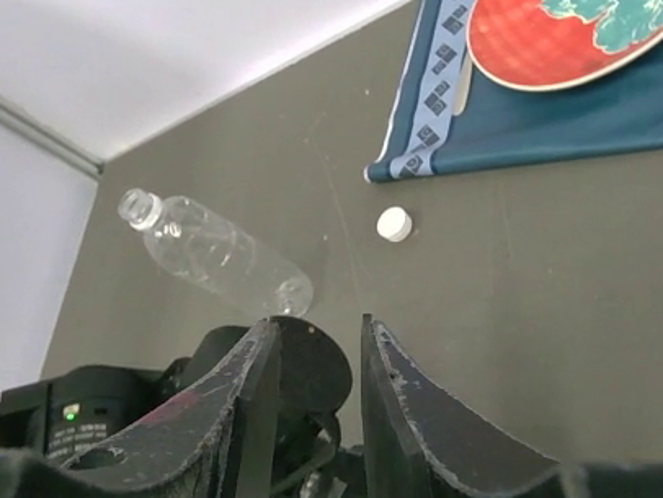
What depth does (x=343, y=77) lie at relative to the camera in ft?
2.56

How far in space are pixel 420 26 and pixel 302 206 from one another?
24.5cm

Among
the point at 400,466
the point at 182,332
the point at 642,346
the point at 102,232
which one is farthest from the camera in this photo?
the point at 102,232

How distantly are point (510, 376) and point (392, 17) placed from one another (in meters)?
0.49

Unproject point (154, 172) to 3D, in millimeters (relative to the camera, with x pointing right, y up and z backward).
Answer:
(-272, 118, -982)

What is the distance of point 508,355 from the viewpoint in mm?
482

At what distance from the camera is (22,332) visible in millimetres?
992

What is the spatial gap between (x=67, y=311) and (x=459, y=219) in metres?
0.65

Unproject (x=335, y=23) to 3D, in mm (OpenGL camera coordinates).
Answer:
(5, 296, -838)

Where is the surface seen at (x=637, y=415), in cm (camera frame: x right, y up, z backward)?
(19.7, -10.7, -40.8)

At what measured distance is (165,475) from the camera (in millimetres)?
66

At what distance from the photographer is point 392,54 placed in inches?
29.18

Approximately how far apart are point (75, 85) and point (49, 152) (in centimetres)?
16.0

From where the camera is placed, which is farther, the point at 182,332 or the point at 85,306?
the point at 85,306

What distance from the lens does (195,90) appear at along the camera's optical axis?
984 mm

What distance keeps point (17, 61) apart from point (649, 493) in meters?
1.09

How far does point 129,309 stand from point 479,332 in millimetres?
513

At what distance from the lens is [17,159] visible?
1.05 m

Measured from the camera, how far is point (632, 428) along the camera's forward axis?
0.41 metres

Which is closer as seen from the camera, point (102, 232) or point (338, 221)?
point (338, 221)

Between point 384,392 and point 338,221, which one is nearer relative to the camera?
point 384,392

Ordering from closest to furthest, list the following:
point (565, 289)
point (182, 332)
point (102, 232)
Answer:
1. point (565, 289)
2. point (182, 332)
3. point (102, 232)

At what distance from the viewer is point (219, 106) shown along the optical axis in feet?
3.10
